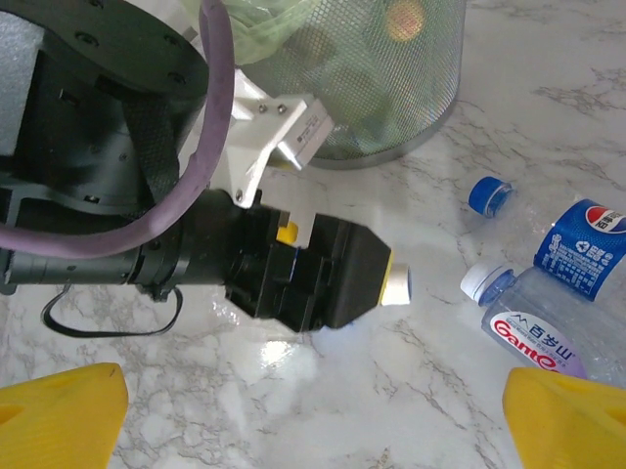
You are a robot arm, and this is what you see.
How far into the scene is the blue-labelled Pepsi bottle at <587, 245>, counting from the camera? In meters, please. 0.23
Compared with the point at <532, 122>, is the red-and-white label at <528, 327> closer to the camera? Yes
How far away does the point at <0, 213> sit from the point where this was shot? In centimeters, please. 14
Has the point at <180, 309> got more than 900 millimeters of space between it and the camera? No
